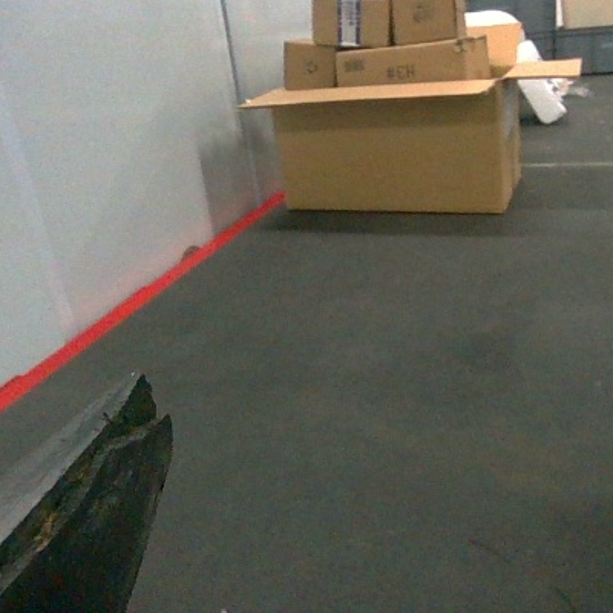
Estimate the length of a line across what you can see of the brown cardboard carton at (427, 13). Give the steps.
True size ≈ 13.5 cm
Endpoints: (393, 18), (464, 9)
Apparent size = √((464 - 393)² + (18 - 9)²) = 72 px
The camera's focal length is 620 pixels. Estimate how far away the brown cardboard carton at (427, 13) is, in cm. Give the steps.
Depth = focal length × true size / apparent size = 620 × 13.5 / 72 = 116.2 cm
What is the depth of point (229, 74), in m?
1.309
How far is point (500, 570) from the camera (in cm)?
44.0
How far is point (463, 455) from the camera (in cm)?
55.9
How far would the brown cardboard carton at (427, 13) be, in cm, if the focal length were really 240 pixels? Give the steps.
Depth = focal length × true size / apparent size = 240 × 13.5 / 72 = 45.0 cm
